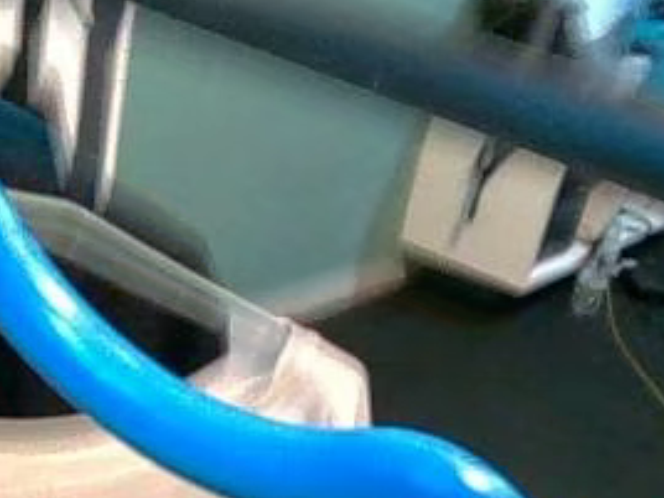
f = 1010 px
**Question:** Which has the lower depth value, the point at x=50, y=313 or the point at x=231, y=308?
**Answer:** The point at x=50, y=313.

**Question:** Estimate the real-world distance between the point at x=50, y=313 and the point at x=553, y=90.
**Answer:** Roughly 0.158m.

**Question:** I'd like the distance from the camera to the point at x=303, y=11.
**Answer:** Roughly 0.234m.

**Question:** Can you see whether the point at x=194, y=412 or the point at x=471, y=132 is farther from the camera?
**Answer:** The point at x=471, y=132.

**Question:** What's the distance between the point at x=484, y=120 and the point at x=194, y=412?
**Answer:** Roughly 0.158m.

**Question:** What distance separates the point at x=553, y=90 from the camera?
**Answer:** Roughly 0.209m.

